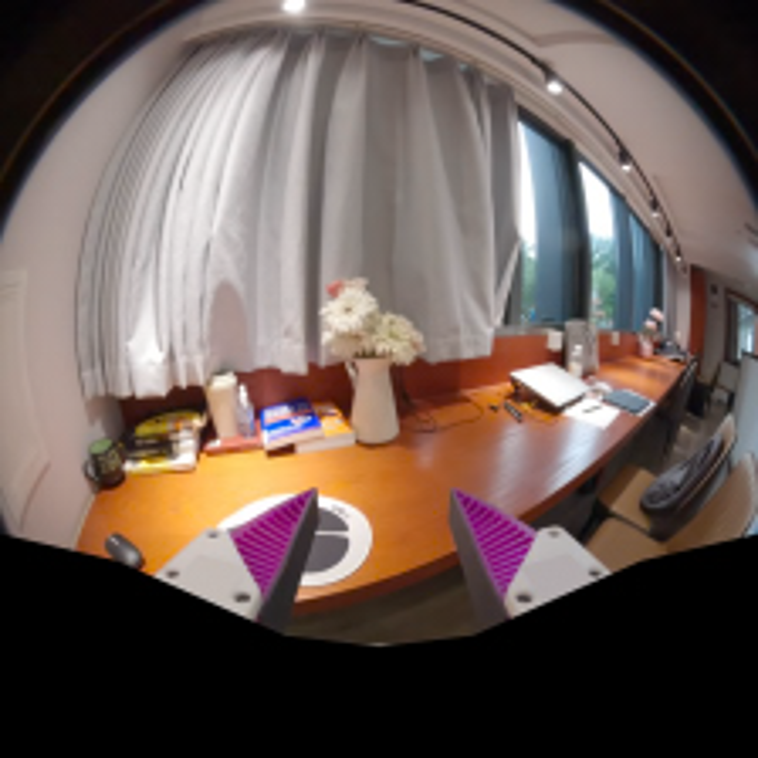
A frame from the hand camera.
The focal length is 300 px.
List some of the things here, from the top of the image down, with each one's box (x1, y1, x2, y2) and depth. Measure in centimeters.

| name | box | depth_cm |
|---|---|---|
| white flower | [321, 284, 379, 335] | 60.7 |
| white flower | [376, 315, 423, 365] | 63.6 |
| white flower | [321, 332, 362, 359] | 65.0 |
| white flower vase | [345, 359, 399, 443] | 71.8 |
| silver laptop | [511, 362, 589, 409] | 98.4 |
| clear plastic bottle | [237, 386, 254, 437] | 67.2 |
| blue book | [261, 399, 325, 450] | 71.4 |
| white paper sheet | [562, 399, 619, 430] | 84.0 |
| round white mat | [217, 494, 372, 585] | 42.4 |

